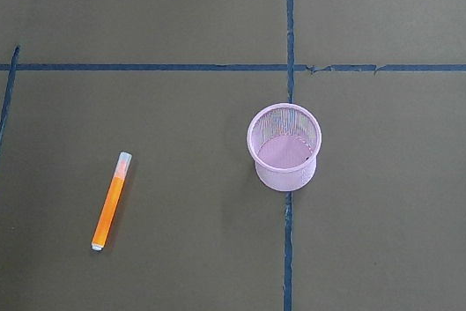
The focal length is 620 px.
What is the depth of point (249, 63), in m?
0.90
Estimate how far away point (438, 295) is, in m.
0.79
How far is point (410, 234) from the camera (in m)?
0.81
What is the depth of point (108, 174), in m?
0.84
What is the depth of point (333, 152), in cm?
85.3
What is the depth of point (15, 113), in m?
0.86
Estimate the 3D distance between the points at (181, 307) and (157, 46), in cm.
37.6
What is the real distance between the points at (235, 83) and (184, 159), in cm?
13.4
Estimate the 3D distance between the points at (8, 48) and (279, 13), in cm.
40.0
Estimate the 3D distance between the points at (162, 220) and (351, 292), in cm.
26.5
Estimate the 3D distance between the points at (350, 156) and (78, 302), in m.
0.40
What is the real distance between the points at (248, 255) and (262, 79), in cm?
25.5
